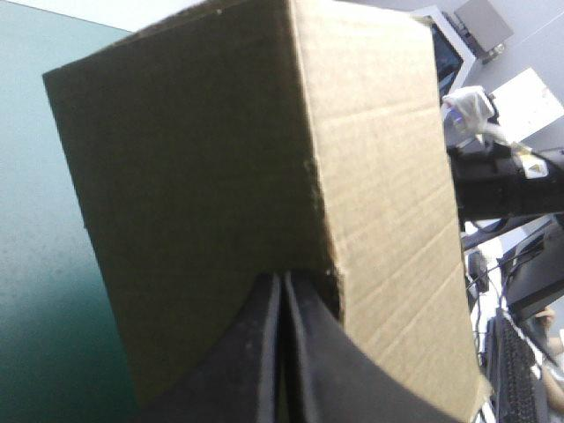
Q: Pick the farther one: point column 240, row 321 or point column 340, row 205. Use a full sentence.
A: Given point column 240, row 321 and point column 340, row 205, the farther one from the lens is point column 340, row 205.
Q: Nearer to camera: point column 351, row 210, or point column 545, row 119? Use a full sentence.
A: Looking at point column 351, row 210 and point column 545, row 119, what sits nearer the lens is point column 351, row 210.
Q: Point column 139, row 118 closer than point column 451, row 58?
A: yes
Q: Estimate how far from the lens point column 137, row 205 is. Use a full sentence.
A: The z-distance from the camera to point column 137, row 205 is 14.6cm.
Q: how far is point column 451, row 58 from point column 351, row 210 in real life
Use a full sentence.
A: Going straight from point column 351, row 210 to point column 451, row 58 covers 278.5cm.
